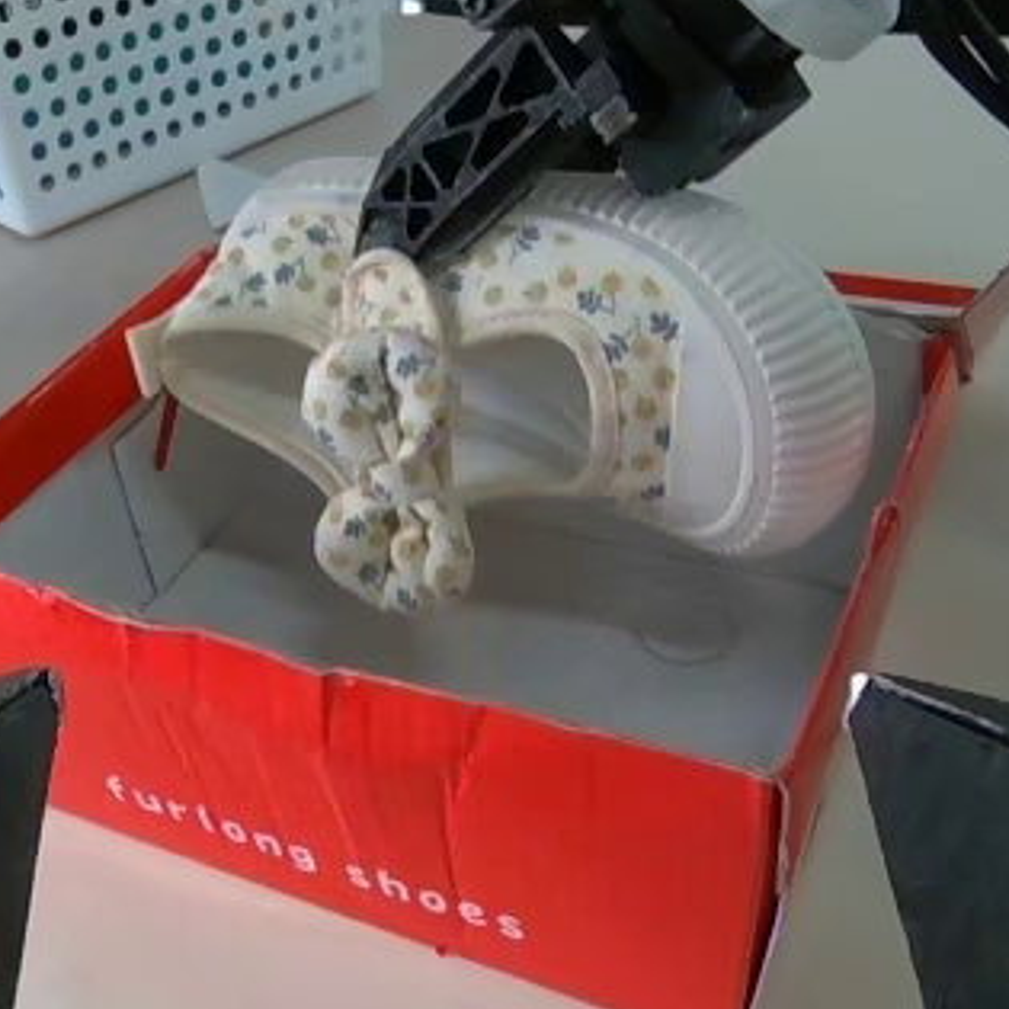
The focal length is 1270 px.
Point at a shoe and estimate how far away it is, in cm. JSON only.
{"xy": [626, 347], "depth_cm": 24.8}
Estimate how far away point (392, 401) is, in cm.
26.2
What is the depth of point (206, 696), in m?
0.242
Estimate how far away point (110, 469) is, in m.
0.329
